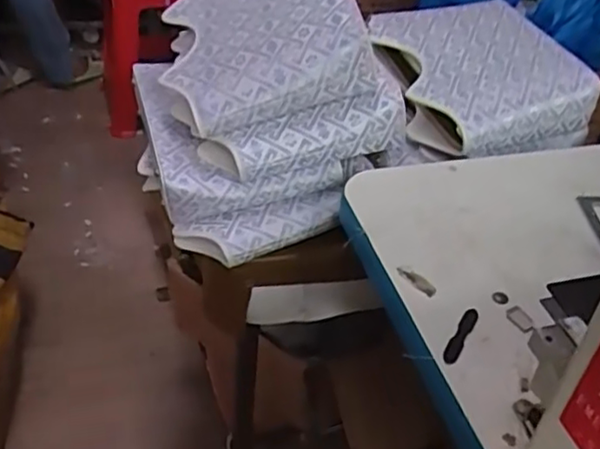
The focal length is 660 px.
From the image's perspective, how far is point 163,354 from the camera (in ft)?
4.782

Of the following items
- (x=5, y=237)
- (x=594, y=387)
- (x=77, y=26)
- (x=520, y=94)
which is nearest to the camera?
(x=594, y=387)

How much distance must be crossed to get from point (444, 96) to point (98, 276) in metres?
1.057

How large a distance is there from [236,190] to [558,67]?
0.491 metres

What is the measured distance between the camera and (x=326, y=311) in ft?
2.928

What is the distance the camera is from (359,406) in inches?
42.33

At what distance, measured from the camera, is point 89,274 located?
5.352 feet

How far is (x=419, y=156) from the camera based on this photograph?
0.928 metres

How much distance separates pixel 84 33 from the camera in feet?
7.994

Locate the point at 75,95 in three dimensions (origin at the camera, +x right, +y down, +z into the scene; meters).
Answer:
(-0.742, -0.427, 2.206)

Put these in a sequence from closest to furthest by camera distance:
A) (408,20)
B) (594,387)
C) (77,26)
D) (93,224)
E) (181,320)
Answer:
(594,387), (408,20), (181,320), (93,224), (77,26)

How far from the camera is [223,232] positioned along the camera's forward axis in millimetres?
833

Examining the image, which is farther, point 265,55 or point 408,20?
point 408,20

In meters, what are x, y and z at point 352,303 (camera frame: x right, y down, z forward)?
(0.070, 0.106, 0.888)

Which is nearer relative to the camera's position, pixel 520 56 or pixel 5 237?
pixel 520 56

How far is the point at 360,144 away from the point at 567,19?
6.532ft

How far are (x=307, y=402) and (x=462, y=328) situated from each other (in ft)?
1.794

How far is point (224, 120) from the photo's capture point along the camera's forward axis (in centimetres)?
80.4

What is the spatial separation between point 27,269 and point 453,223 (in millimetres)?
1203

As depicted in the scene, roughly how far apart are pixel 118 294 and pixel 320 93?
954 millimetres

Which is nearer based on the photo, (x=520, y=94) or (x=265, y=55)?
(x=265, y=55)

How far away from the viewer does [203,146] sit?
84.3 cm

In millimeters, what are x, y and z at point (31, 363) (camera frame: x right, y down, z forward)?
(-570, 296, 1426)
